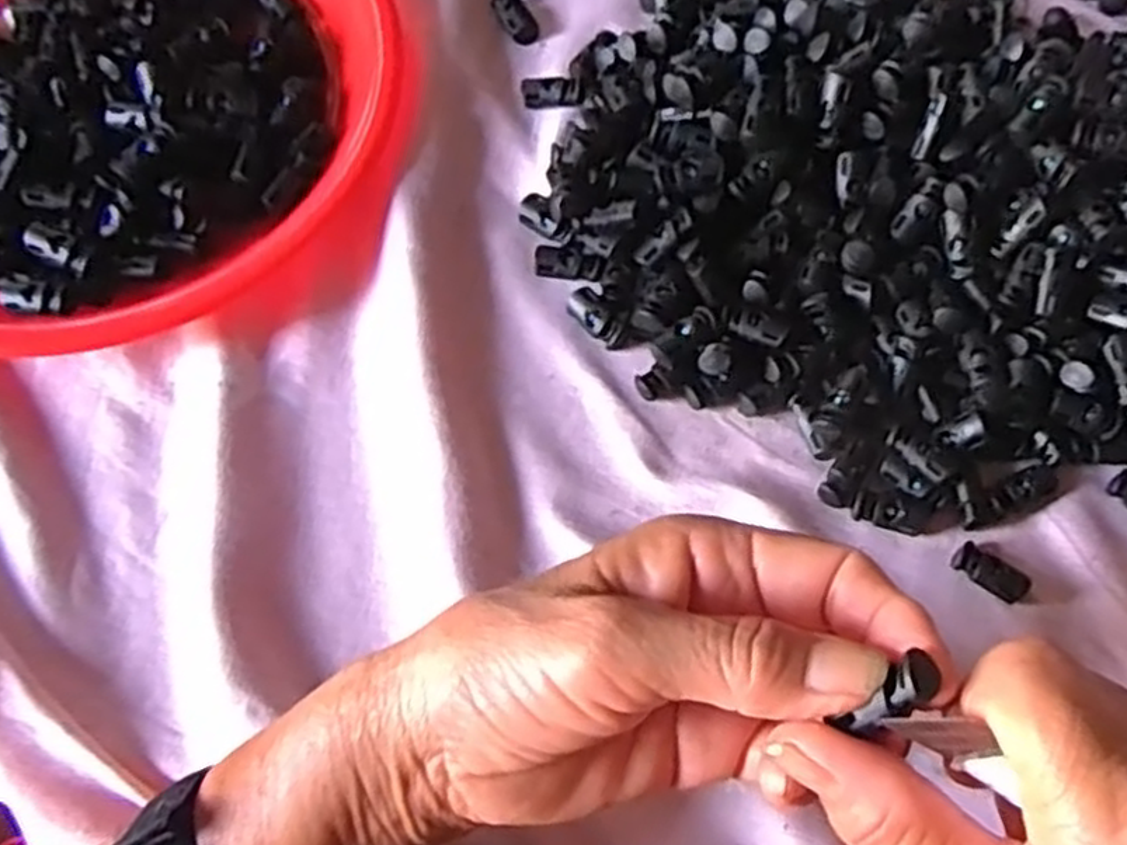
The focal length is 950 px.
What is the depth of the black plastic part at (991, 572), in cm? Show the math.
Endpoints: (956, 549), (1028, 597)
Real size: about 3.2 cm
Size in pixels = sqrt((1028 - 956)^2 + (597 - 549)^2) = 87 px
Distance from the camera = focal length * real size / size in pixels = 950 * 3.2 / 87 = 34.9 cm
